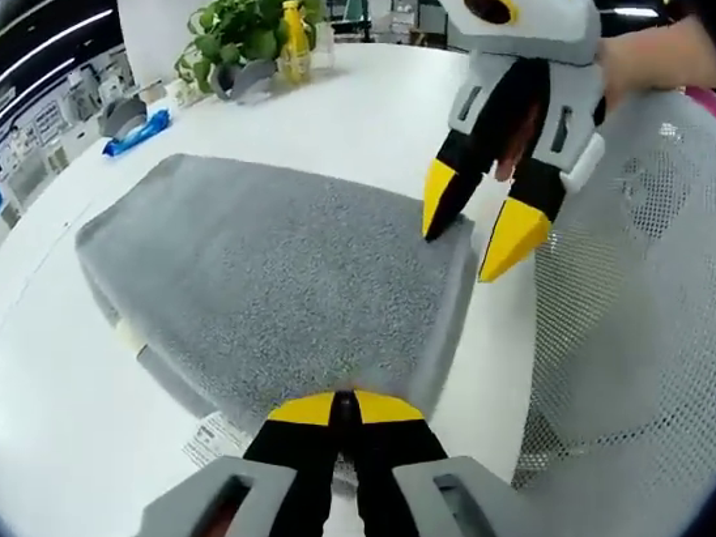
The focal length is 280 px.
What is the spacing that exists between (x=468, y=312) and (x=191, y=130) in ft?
1.70

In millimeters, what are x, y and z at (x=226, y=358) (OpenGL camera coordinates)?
(-69, -47, -129)

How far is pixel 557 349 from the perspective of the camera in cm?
13.2

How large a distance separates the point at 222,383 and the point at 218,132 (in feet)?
1.27

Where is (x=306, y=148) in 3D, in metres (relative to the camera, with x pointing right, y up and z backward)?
(-0.058, 0.136, -0.291)

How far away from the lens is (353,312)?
0.15m

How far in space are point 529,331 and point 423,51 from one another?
136.4 cm

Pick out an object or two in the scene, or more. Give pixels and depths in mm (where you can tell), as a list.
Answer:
- white label (213, 443): 103 mm
- grey towel (273, 276): 163 mm
- yellow bottle (295, 41): 426 mm
- potted plant (241, 29)
- white table (38, 379)

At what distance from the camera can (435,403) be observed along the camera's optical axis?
0.411 ft

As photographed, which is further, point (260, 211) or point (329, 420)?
point (260, 211)

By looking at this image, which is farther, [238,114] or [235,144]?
[238,114]

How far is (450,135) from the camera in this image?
0.15 meters

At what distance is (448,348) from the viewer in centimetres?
14.3

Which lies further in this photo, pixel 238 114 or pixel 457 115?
pixel 238 114

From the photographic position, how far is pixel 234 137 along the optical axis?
334 millimetres

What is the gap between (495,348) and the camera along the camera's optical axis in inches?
5.58

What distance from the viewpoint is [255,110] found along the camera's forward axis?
0.41 metres

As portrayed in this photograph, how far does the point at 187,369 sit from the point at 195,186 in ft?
0.62
